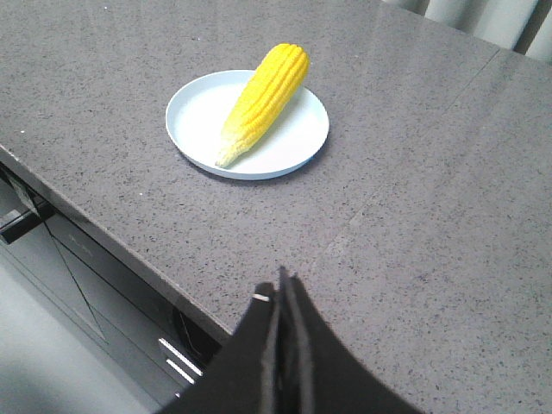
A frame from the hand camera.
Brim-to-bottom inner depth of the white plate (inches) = 0.7
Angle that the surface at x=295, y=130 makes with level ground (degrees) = 6
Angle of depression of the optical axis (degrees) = 51
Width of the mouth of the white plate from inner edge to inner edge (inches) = 6.8
